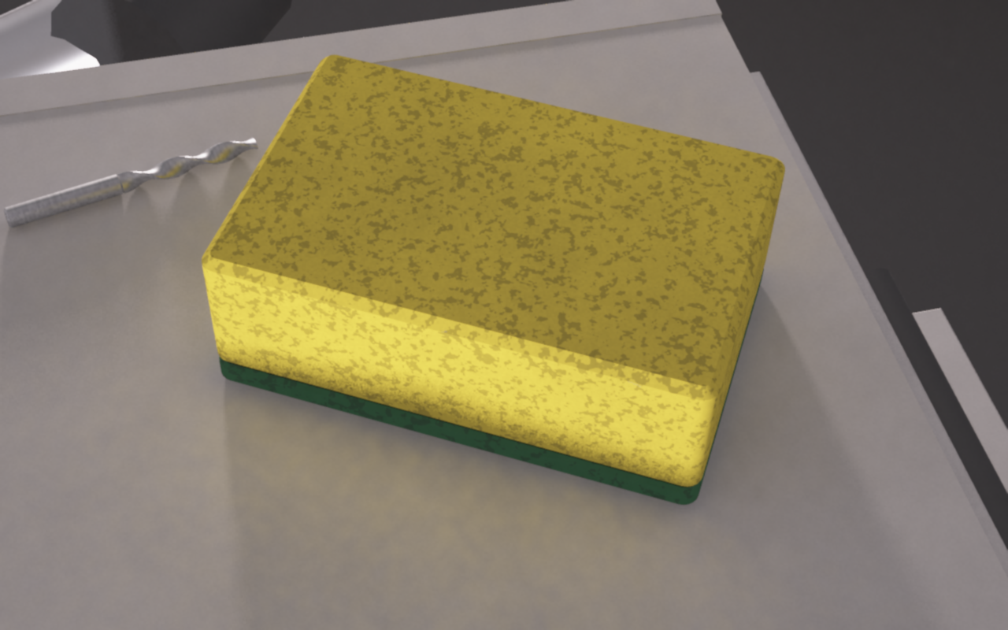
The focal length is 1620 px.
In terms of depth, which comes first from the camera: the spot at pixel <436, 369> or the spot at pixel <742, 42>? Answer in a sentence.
The closer one is the spot at pixel <436, 369>.
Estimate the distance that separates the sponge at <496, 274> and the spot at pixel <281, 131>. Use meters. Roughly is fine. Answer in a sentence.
My estimate is 0.06 m.
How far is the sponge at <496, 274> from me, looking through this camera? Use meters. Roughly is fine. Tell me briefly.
Somewhere near 0.34 m.
